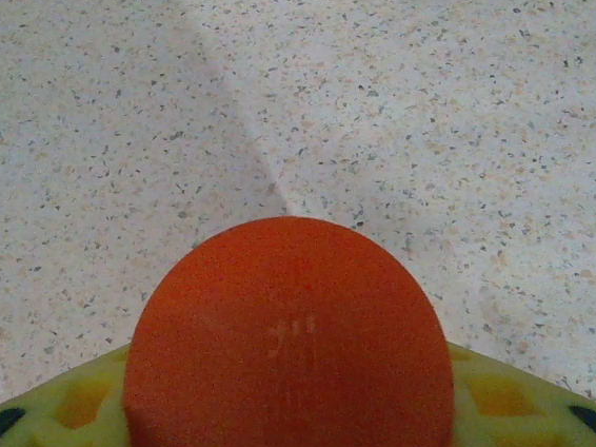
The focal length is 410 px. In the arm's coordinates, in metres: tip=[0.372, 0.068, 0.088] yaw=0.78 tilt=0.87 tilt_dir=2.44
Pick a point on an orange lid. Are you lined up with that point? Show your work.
Orange lid: at (287, 343)
Going straight down, the gripper lands at: (294, 364)
Gap right in the image: about 0.002 m
Gap up in the image: about 0.002 m
Image right, in the arm's axes = (cos(yaw), sin(yaw)) = (cos(0.78), sin(0.78)) = (0.711, 0.703)
Image up, in the arm's axes = (-sin(yaw), cos(yaw)) = (-0.703, 0.711)
Move = gap right * image right + gap up * image up = 0.002 * (0.711, 0.703) + 0.002 * (-0.703, 0.711) = (0.000, 0.003) m
New position = tip + move = (0.372, 0.068) + (0.000, 0.003) = (0.372, 0.071) m
Length of the move = sqrt(0.000^2 + 0.003^2) = 0.003 m
Lined up (within 0.02 m)? 0.003 < 0.02, so yes
